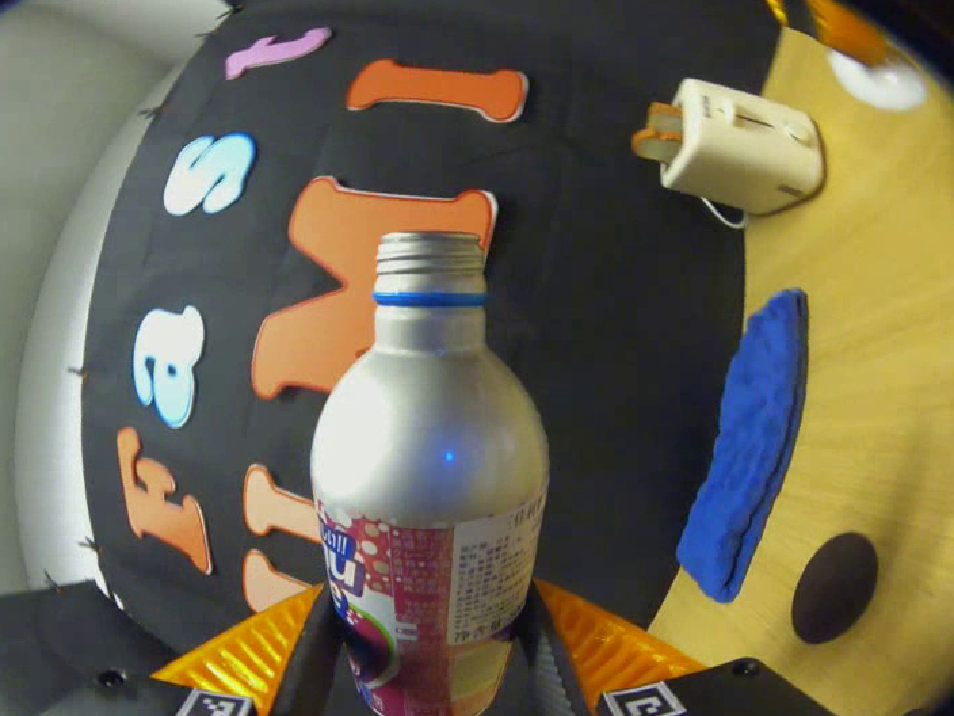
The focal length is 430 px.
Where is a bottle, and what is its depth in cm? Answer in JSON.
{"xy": [428, 440], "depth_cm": 9.2}
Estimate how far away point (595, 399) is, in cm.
53.6
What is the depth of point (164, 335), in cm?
75.7
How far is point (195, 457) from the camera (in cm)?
74.5
